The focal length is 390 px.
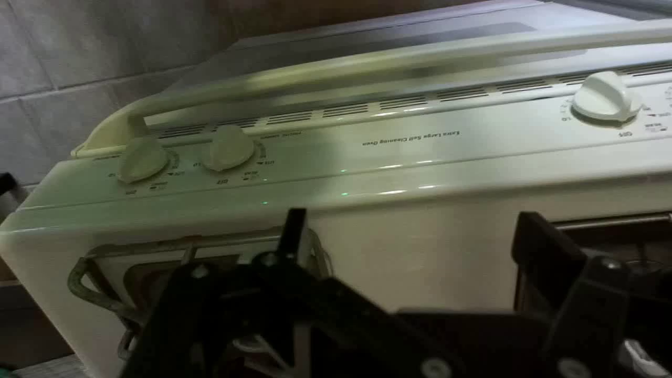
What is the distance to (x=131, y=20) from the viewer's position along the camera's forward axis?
872mm

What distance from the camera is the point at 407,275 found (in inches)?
14.01

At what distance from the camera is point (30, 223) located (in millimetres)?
349

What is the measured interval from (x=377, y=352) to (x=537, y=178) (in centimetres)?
27.4

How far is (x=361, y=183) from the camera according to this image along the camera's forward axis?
1.069ft

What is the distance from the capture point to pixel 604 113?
32.3 centimetres

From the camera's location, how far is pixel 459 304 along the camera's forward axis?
37.3 cm

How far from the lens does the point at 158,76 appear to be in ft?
3.081

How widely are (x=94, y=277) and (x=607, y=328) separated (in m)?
0.391

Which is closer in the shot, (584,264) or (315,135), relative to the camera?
(584,264)

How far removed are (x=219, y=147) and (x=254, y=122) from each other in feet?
0.252

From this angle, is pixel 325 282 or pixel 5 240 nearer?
pixel 325 282

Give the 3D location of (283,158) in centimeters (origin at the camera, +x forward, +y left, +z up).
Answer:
(37.0, 5.3, 3.1)

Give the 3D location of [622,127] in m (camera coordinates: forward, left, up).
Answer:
(0.325, -0.240, 0.053)

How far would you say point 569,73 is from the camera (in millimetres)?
396

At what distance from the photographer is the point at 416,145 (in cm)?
35.4

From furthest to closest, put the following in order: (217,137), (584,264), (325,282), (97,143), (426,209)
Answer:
1. (97,143)
2. (217,137)
3. (426,209)
4. (584,264)
5. (325,282)

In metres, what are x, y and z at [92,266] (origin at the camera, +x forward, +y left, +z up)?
(0.348, 0.223, -0.069)

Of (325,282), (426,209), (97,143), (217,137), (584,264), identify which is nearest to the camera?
(325,282)

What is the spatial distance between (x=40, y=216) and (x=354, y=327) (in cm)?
39.0

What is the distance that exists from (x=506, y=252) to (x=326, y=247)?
158 mm

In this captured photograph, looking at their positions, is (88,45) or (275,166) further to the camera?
(88,45)

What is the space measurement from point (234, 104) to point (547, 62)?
34.6 cm
